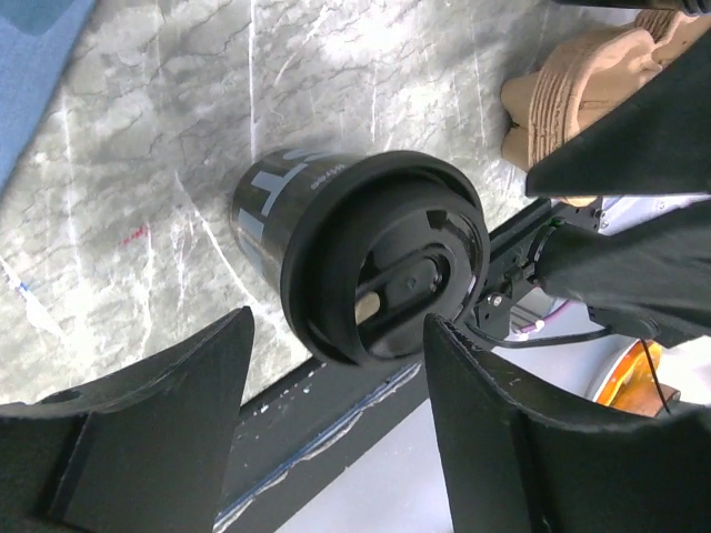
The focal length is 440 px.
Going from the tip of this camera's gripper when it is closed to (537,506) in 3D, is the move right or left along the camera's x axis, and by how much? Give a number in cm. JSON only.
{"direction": "right", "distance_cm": 3.3}

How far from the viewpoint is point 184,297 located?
0.738 feet

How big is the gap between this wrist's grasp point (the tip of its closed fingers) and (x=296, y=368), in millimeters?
156

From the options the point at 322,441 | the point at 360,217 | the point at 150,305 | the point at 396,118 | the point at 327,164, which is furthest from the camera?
the point at 322,441

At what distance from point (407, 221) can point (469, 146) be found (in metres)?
0.200

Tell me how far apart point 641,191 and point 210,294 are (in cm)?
20.8

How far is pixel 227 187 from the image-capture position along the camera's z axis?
0.217m

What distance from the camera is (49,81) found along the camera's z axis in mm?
154

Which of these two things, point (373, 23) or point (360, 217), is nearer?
point (360, 217)

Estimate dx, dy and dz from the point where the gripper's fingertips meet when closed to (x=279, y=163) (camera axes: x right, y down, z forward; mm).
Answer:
(-28, -65, 45)

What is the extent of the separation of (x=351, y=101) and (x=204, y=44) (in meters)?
0.084

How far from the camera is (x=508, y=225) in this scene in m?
0.384

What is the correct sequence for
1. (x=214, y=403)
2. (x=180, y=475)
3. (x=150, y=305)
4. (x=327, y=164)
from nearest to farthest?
(x=180, y=475) < (x=214, y=403) < (x=327, y=164) < (x=150, y=305)

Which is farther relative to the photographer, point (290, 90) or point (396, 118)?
point (396, 118)

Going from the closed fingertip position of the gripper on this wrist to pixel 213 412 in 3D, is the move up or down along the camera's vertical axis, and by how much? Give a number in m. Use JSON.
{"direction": "down", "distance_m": 0.019}

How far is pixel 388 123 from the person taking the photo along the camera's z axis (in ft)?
0.862

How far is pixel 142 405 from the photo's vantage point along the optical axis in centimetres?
7.4

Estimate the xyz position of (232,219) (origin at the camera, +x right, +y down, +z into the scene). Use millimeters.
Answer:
(-60, -25, 215)

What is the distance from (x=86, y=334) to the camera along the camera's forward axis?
202 millimetres

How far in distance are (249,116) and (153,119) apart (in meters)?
0.044

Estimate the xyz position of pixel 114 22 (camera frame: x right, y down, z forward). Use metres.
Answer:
(-0.092, -0.095, 0.166)

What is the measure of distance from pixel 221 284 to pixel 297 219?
0.333 feet

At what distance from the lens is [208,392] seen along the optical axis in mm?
107

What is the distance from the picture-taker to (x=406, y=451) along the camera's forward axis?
0.412 meters

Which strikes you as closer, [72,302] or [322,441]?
[72,302]

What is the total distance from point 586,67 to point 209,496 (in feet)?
0.932

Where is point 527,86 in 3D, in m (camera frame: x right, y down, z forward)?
(0.117, -0.124, 0.292)
